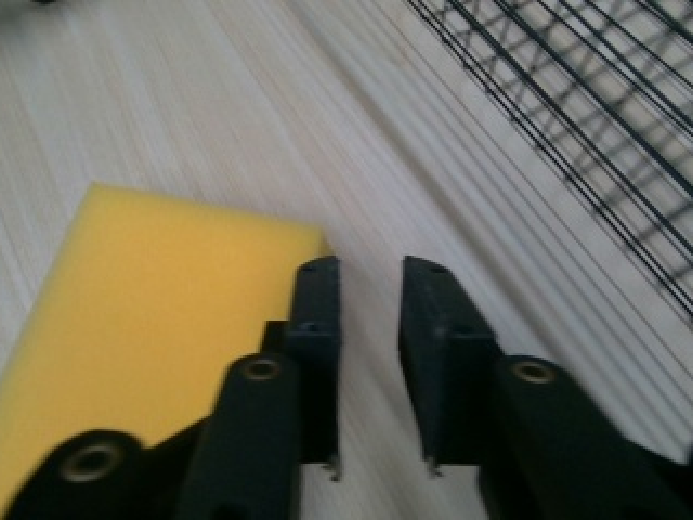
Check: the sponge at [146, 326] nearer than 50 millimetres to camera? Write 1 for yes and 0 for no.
0
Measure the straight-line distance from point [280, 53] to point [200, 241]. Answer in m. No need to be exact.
~0.09 metres
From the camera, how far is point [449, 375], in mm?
~74 millimetres
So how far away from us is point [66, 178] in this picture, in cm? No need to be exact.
~17 centimetres
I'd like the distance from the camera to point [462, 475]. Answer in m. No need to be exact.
~0.13 metres
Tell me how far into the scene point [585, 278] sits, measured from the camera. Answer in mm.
~140 millimetres
